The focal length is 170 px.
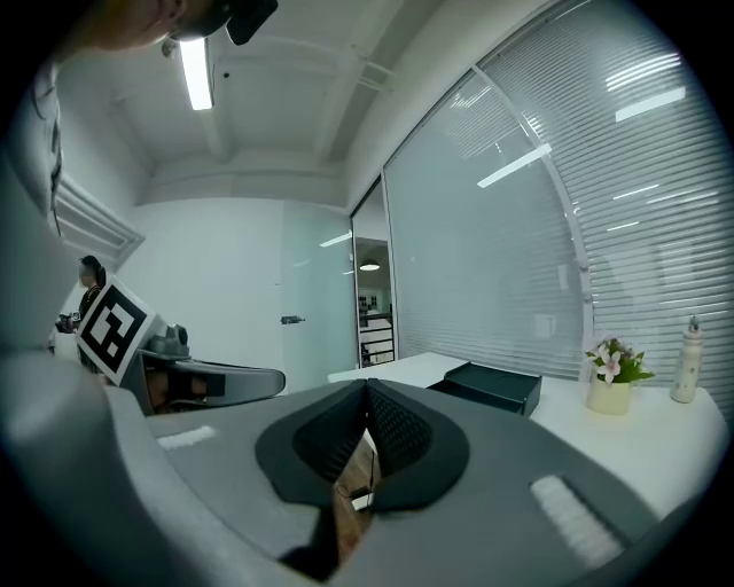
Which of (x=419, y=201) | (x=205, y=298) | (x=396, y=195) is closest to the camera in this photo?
(x=419, y=201)

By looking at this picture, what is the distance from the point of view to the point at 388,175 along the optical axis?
1443 millimetres

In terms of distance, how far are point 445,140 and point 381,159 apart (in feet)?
2.753

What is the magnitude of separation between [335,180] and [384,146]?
1.401m

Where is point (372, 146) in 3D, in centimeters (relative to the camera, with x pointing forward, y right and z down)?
(165.7, 5.6, -168.7)

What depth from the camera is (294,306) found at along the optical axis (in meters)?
1.850

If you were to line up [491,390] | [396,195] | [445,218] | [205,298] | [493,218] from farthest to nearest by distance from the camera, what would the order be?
[205,298]
[396,195]
[445,218]
[493,218]
[491,390]

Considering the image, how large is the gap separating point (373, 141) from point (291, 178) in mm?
1366

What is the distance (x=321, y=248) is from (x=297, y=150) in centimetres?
186.1

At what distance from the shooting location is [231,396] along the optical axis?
0.364ft

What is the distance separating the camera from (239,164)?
188.5 centimetres

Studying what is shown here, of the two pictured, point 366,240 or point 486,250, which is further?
point 366,240

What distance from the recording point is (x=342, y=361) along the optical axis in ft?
6.883

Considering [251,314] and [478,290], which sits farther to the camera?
[251,314]

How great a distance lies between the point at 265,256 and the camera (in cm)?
185.6

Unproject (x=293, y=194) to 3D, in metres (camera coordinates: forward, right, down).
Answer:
(2.230, -1.088, -1.430)

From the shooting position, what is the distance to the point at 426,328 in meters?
1.083

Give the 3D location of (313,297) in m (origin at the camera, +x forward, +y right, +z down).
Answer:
(1.987, -0.632, 0.068)

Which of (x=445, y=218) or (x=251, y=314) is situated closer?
(x=445, y=218)

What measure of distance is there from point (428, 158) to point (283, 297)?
6.067ft

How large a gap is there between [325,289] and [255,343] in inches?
40.36

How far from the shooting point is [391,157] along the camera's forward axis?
53.38 inches

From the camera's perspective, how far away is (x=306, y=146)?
7.280 ft
